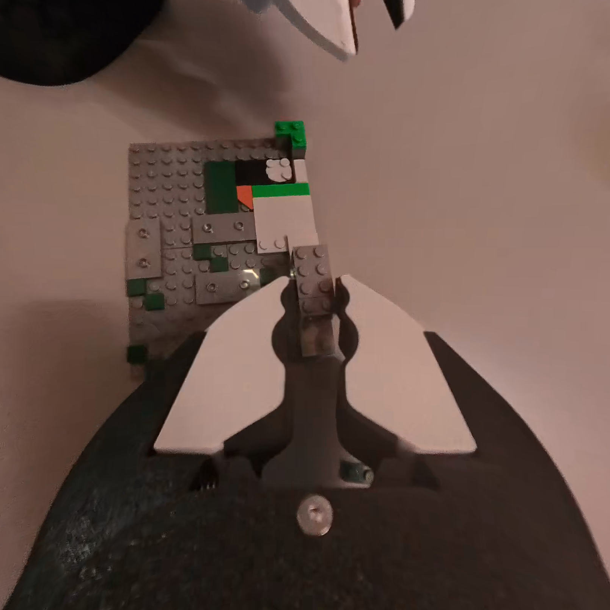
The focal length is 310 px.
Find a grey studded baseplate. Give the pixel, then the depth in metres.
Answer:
[164,180], 0.173 metres

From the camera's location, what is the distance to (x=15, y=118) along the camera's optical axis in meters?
0.174

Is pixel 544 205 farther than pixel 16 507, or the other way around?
pixel 544 205

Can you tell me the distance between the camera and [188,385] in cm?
7.8

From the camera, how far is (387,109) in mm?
194

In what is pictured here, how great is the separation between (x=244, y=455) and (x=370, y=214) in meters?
0.149

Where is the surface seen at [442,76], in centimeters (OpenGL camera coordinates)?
(9.5, 15.7, -20.4)

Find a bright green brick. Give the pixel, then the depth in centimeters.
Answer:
(290,131), 17.6 centimeters

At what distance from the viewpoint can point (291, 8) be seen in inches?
4.01

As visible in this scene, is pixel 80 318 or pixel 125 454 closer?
pixel 125 454

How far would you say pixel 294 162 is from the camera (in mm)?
178

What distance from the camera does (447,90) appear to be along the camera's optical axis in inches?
7.93

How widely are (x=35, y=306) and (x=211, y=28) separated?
0.198m

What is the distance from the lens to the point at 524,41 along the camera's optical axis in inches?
8.53

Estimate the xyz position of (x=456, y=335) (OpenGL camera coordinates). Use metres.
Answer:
(0.084, -0.017, -0.165)

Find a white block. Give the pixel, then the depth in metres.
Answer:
[286,220], 0.167 metres

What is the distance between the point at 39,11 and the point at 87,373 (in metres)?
0.196

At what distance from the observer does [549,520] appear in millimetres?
51

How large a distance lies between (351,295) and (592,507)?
171mm

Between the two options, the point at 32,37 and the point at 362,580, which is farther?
the point at 32,37
